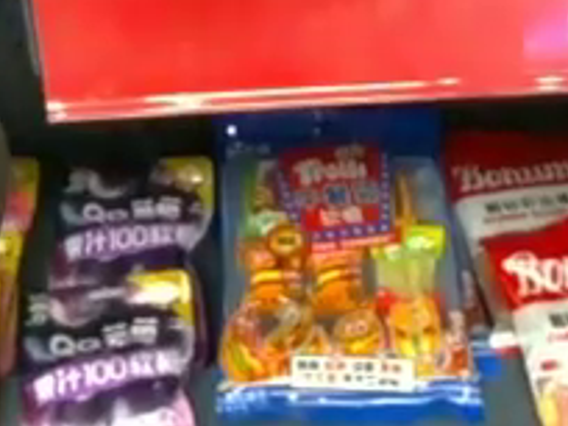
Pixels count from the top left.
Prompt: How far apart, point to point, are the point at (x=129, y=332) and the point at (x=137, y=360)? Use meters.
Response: 0.022

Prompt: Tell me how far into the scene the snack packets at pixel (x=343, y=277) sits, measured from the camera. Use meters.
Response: 0.594

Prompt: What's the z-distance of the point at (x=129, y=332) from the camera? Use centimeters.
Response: 59.2

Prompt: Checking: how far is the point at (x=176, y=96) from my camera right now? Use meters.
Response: 0.217

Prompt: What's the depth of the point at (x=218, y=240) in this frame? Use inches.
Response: 24.9

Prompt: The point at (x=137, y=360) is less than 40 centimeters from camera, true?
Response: No.

